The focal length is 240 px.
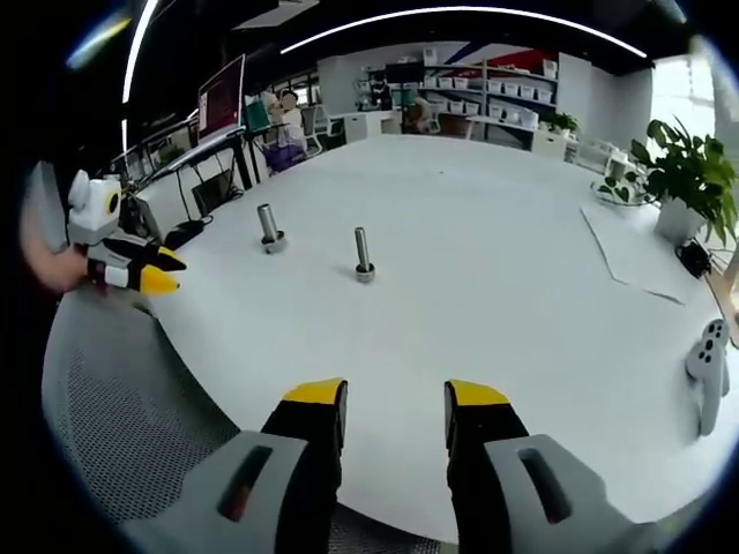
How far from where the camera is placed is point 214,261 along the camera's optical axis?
0.328 metres

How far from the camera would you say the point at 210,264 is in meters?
0.322

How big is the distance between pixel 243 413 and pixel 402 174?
551 mm

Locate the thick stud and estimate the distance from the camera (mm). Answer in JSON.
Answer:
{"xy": [269, 226], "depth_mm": 309}

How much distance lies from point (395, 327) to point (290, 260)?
0.176 m

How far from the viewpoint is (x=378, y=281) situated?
0.878 feet

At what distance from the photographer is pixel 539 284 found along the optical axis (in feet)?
0.804

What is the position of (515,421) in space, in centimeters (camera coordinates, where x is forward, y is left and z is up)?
(6.6, -4.7, -5.2)

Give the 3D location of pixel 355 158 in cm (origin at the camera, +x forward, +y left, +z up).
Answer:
(71.2, 9.1, 37.5)

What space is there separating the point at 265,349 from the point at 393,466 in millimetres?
153

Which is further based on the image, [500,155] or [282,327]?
[500,155]

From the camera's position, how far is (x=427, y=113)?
385.6 centimetres

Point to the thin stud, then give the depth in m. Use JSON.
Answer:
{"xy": [363, 253], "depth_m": 0.250}

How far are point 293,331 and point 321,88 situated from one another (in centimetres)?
612.9

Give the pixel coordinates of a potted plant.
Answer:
(687,173)

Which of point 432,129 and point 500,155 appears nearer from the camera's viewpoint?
point 500,155

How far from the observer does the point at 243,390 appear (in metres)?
0.170

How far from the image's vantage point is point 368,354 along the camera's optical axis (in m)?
0.198

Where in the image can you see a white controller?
[704, 364]

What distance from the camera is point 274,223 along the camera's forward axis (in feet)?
1.036
